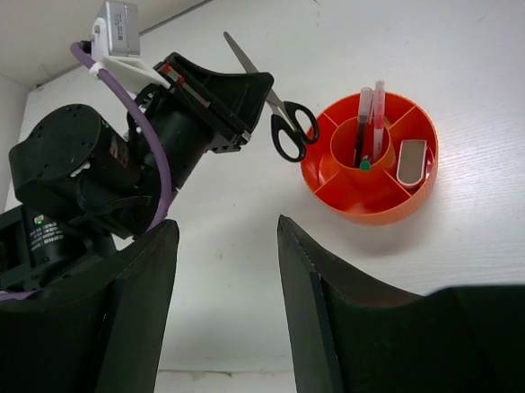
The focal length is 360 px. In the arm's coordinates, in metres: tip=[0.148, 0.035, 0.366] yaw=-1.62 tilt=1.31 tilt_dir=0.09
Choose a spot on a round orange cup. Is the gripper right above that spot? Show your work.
Round orange cup: pixel (368, 197)
Where the gripper would land: (373, 291)
Gap right in the image ≈ 0.017 m
Gap up in the image ≈ 0.108 m
Image right, in the arm's axes = (cos(yaw), sin(yaw)) = (cos(-1.62), sin(-1.62)) = (-0.049, -0.999)
Image up, in the arm's axes = (-sin(yaw), cos(yaw)) = (0.999, -0.049)
Move = gap right × image right + gap up × image up = 0.017 × (-0.049, -0.999) + 0.108 × (0.999, -0.049) = (0.107, -0.022) m
New position = tip + move = (0.148, 0.035) + (0.107, -0.022) = (0.255, 0.013) m
Length of the move = √(0.107² + (-0.022)²) = 0.109 m
Lined up (within 0.02 m)? 0.109 ≥ 0.02, so no
